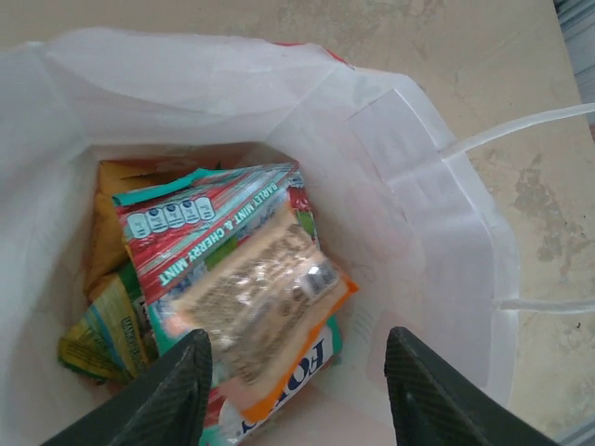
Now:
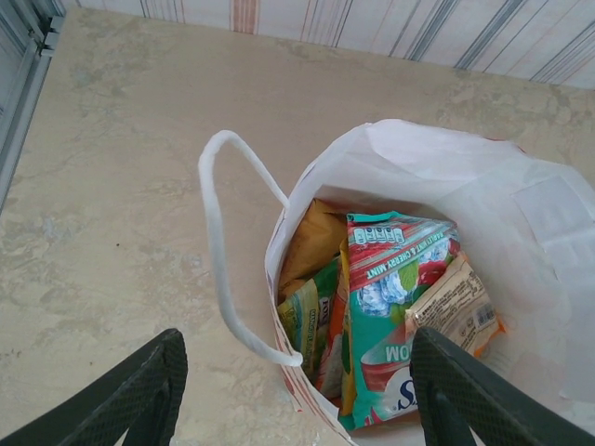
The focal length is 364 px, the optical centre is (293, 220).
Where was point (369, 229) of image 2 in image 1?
[154, 210]
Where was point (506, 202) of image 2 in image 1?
[341, 131]
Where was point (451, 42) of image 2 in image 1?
out of view
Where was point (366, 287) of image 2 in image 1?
[164, 298]
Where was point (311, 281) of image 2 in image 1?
[117, 280]
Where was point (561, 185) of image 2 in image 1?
[397, 103]
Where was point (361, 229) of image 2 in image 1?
[139, 215]
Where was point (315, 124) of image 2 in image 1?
hidden
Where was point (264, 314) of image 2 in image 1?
hidden
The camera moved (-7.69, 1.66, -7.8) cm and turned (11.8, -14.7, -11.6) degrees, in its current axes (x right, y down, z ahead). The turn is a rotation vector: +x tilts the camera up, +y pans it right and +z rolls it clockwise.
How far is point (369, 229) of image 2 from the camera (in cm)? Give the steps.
Same point in image 1: (154, 210)
Lens distortion: small
Without the rotation = (154, 210) rotated by (-11.8, 14.7, 11.6) degrees = (250, 266)
Shift in x = 250 - 369 = -119 px
Pixels from centre = 250 - 293 = -43 px
Depth = (focal length * move right - pixels from centre * move ahead) / shift = (364 * (-7.69) - (-43) * (-7.8)) / (-119) = (-2799.16 - 335.4) / (-119) = -3134.56 / (-119) = 26.3 cm
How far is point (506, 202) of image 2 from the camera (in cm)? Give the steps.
Same point in image 1: (341, 131)
Lens distortion: small
Without the rotation = (341, 131) rotated by (-11.8, 14.7, 11.6) degrees = (449, 226)
Shift in x = 449 - 506 = -57 px
Pixels from centre = 449 - 293 = 156 px
Depth = (focal length * move right - pixels from centre * move ahead) / shift = (364 * (-7.69) - 156 * (-7.8)) / (-57) = (-2799.16 - (-1216.8)) / (-57) = -1582.36 / (-57) = 27.8 cm
